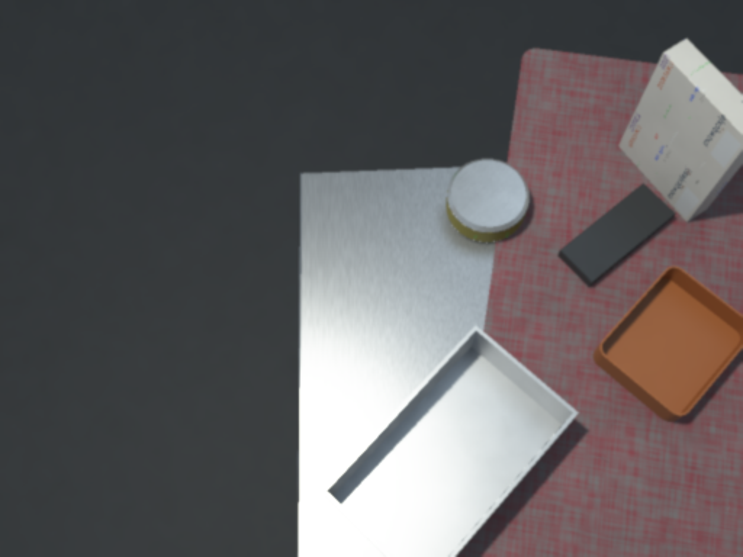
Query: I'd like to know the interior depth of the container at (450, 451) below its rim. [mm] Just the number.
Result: 56
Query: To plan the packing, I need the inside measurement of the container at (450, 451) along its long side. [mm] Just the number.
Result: 202
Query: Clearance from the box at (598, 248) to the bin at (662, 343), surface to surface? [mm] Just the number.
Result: 38
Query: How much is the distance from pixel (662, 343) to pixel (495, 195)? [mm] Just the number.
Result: 223
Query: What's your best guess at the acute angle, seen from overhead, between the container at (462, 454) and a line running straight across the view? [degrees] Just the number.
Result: 47
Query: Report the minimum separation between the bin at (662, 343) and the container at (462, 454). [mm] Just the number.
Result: 68
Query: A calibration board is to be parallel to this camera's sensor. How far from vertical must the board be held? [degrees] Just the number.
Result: 69
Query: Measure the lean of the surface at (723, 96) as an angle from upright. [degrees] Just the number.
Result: 90
